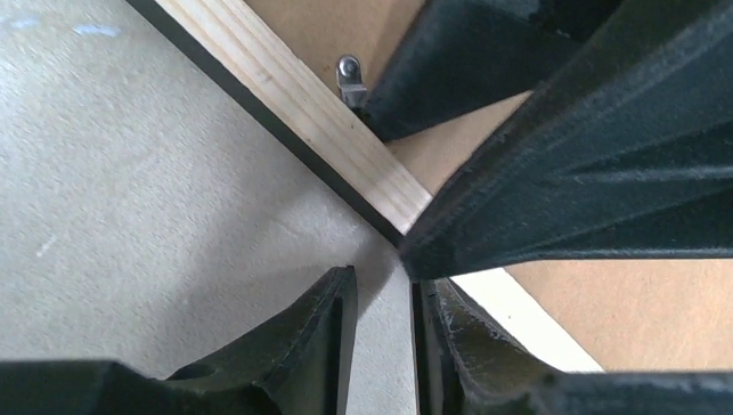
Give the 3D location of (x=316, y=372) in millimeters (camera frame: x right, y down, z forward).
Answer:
(-9, 29, 88)

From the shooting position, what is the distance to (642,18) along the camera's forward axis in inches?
2.44

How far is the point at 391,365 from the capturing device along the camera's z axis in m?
0.164

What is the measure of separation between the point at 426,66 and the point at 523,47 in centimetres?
2.6

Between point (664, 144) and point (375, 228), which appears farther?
point (375, 228)

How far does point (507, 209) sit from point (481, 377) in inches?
1.25

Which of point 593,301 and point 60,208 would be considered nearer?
point 60,208

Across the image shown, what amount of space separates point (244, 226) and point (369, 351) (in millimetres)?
58

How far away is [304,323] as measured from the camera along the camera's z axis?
9.8 cm

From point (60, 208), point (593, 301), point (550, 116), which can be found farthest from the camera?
point (593, 301)

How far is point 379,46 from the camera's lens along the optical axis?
0.142 m

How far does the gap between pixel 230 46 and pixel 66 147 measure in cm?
4.6

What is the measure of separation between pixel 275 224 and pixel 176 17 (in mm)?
59

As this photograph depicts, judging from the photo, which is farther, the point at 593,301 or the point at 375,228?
the point at 593,301

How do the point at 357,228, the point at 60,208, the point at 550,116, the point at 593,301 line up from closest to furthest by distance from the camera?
the point at 550,116 < the point at 60,208 < the point at 357,228 < the point at 593,301

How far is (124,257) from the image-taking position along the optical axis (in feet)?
0.419

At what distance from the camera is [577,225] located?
0.094m

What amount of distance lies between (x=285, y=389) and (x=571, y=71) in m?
0.062

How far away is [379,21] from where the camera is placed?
14.2 cm

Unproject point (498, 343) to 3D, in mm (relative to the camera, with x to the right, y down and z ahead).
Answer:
(23, 24, 85)

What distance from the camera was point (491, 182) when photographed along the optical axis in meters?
0.082

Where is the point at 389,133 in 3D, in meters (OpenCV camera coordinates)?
(0.007, -0.021, 0.138)

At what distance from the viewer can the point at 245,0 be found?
0.126m
